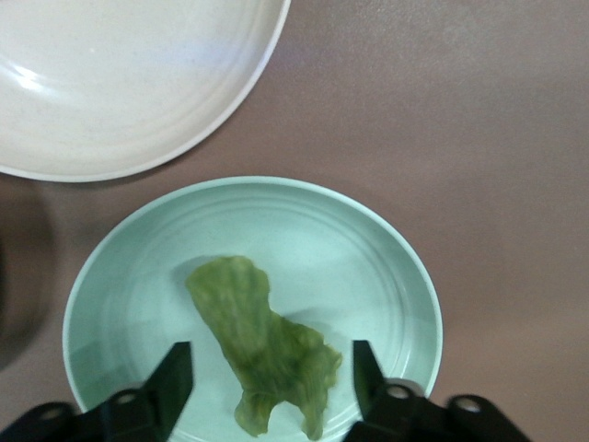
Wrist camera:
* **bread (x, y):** Not visible.
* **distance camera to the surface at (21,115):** 17.5 centimeters.
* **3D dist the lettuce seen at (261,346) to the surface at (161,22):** 17.3 centimeters.
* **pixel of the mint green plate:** (368,267)
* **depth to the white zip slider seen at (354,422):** White zip slider not visible.
